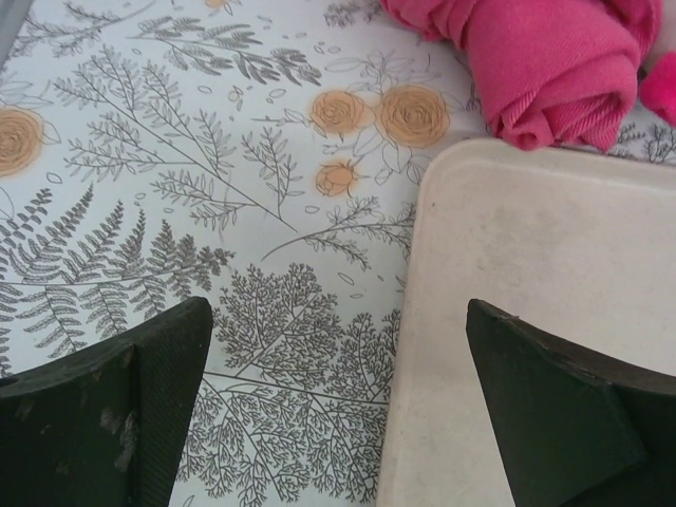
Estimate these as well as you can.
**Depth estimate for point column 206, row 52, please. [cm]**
23.2 cm

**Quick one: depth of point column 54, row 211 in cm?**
20.6 cm

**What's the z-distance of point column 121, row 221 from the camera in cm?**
20.4 cm

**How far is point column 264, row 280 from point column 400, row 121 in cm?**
11.1 cm

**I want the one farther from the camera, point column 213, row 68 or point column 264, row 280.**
point column 213, row 68

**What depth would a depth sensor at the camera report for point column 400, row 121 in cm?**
22.2 cm

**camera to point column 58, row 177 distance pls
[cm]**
21.1 cm

